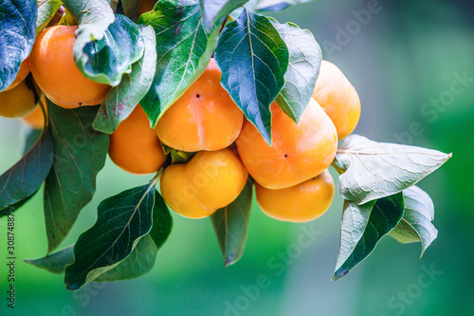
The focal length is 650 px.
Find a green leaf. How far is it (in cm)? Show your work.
Position in the image: (71, 169)
Opposite edges: (52, 250), (82, 106)
Size in pixels = sqrt((82 - 52)^2 + (250 - 106)^2) = 147 px
True size: about 11.6 cm
Distance = focal length * true size / size in pixels = 650 * 11.6 / 147 = 51.3 cm
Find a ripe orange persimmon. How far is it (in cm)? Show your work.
Position in the image: (289, 148)
Opposite edges: (245, 164), (335, 131)
Size in pixels = sqrt((335 - 245)^2 + (164 - 131)^2) = 96 px
True size: about 7.2 cm
Distance = focal length * true size / size in pixels = 650 * 7.2 / 96 = 48.8 cm
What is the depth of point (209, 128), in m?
0.464
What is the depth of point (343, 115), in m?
0.529
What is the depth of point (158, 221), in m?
0.550
